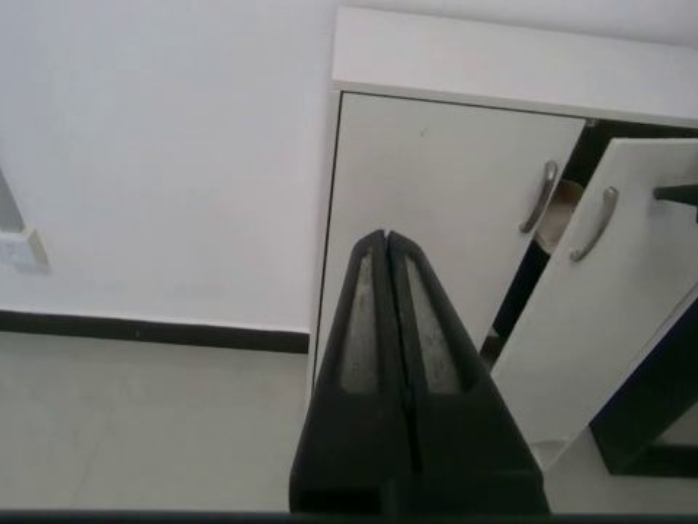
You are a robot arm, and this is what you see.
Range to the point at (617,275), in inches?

Approx. 22.9 in.

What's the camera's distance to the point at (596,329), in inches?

Approx. 25.5 in.

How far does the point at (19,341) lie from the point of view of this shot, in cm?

Approx. 101.9 cm.

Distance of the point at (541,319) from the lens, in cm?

Approx. 62.7 cm.

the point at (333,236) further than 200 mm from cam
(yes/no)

Yes.

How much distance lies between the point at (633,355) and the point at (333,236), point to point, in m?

Approx. 0.498 m.

